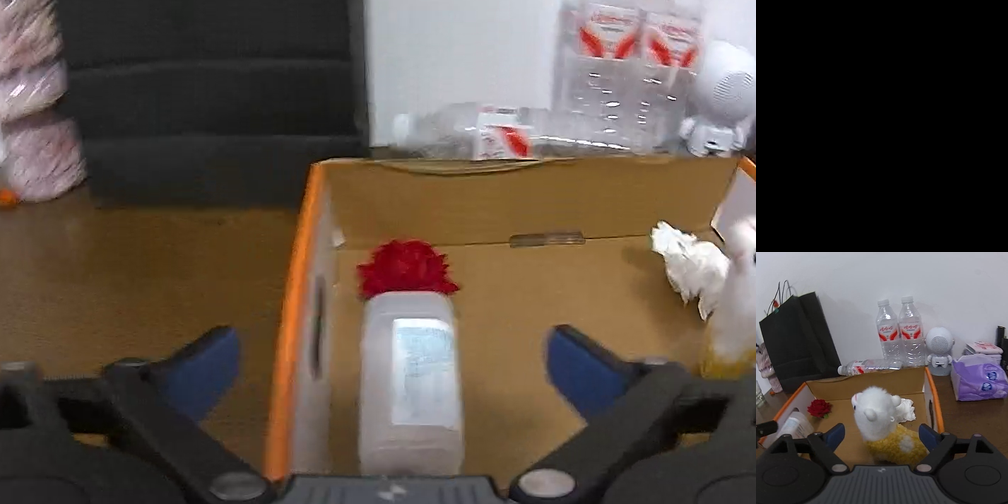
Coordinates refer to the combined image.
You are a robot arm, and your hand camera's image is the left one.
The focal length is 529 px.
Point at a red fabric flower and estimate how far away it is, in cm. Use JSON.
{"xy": [405, 269], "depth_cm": 31.1}
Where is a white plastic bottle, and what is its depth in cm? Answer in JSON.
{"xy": [411, 383], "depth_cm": 20.3}
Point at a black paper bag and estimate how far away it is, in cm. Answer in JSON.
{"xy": [206, 11], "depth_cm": 34.4}
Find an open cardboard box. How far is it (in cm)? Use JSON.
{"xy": [502, 195], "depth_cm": 35.6}
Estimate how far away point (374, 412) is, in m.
0.19
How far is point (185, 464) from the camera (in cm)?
6.2
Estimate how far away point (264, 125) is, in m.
0.39
